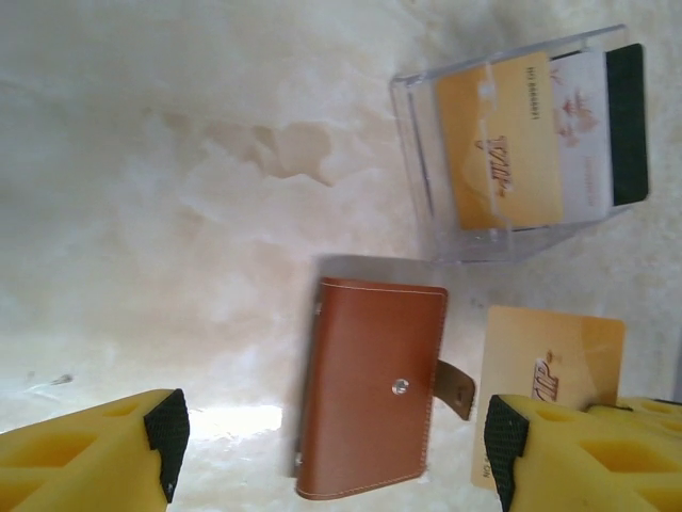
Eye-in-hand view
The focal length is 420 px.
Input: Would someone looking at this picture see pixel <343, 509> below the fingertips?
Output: Yes.
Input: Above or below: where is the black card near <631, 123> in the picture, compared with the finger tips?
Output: In the picture, the black card near <631, 123> is above the finger tips.
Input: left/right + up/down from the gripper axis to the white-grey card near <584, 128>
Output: The gripper should go 13 centimetres to the right and 4 centimetres up.
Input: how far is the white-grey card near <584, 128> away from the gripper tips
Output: Close to 20 centimetres.
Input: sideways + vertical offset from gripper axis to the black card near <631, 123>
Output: In the tool frame, pointing the fingers straight at the black card near <631, 123> calls for a shift of 16 centimetres to the right and 4 centimetres up.
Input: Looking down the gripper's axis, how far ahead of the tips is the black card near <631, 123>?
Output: 17 centimetres more.
